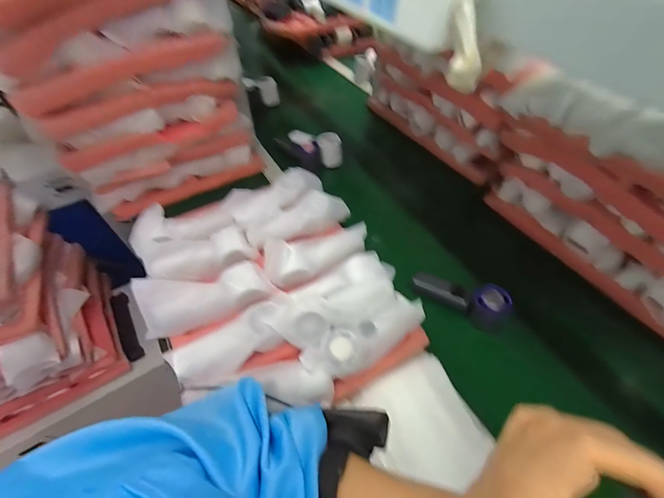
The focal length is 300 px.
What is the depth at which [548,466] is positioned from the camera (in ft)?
0.53

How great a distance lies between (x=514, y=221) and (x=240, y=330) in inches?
22.50

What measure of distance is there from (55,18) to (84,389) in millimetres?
732

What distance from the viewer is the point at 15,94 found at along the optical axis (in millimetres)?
467

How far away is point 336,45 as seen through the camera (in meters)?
1.13

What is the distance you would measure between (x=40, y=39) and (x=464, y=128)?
76.8 centimetres

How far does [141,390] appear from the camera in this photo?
0.78 m

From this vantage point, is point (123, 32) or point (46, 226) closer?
point (123, 32)

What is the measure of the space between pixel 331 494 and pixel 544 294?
549 millimetres

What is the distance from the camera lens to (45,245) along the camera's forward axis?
685 millimetres

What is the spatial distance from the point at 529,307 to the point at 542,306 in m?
0.02

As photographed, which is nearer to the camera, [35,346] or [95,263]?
[35,346]

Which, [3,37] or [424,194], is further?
[424,194]

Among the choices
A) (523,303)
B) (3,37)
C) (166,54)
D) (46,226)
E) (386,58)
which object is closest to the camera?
(3,37)

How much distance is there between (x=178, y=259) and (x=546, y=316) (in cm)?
68.5

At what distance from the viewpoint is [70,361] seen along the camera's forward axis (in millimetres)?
608

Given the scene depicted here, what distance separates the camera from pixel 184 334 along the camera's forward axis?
0.45m

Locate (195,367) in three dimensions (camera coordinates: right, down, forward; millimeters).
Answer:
(-177, 154, 396)

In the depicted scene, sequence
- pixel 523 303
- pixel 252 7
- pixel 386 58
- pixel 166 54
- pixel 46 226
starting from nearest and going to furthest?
pixel 166 54 → pixel 523 303 → pixel 46 226 → pixel 386 58 → pixel 252 7

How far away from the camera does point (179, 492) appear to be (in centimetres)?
18.8

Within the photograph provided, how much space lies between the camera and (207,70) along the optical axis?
22.12 inches

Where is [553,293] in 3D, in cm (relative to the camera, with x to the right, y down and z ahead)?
(42.3, 8.4, 58.1)

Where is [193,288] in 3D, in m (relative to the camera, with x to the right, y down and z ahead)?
(-0.200, 0.056, 0.441)
